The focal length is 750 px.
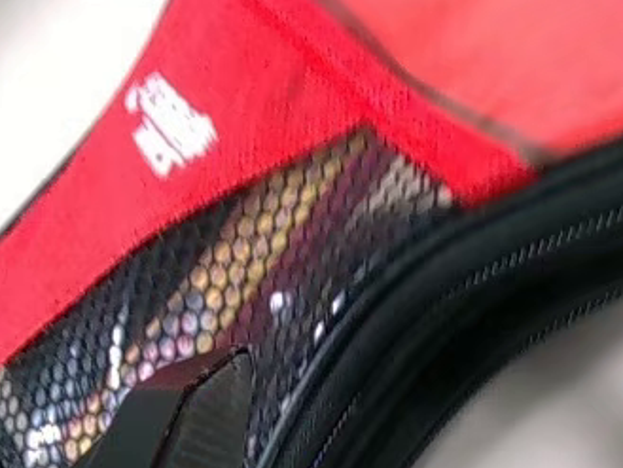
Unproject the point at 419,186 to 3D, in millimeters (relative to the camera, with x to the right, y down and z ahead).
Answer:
(20, -8, 135)

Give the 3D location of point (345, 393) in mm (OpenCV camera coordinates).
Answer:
(7, 30, 138)

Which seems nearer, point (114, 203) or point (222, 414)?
point (222, 414)

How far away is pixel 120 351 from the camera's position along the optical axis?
17.6 centimetres

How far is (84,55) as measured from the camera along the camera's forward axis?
9.96 inches

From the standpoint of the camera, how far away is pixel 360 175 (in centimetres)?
14.5

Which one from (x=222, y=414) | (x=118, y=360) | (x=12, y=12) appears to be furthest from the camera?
(x=12, y=12)

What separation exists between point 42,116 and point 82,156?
0.057 metres

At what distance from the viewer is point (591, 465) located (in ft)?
0.426

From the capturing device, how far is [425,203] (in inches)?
5.24

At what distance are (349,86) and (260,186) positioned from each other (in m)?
0.028

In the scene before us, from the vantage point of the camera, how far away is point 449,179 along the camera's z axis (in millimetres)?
132

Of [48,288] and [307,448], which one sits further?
[48,288]

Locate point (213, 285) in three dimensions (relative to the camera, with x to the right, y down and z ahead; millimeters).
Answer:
(-21, 11, 163)

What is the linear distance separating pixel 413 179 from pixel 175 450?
0.256 feet

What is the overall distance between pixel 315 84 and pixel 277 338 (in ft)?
0.176

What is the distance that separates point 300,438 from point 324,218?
4.3 centimetres

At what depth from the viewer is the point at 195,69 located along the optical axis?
0.608ft

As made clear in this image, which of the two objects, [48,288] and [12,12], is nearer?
[48,288]

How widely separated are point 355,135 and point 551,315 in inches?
2.03

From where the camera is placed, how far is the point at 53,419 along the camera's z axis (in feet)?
0.606

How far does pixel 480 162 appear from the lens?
0.428 ft

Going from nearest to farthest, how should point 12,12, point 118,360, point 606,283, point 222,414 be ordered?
point 222,414 → point 606,283 → point 118,360 → point 12,12
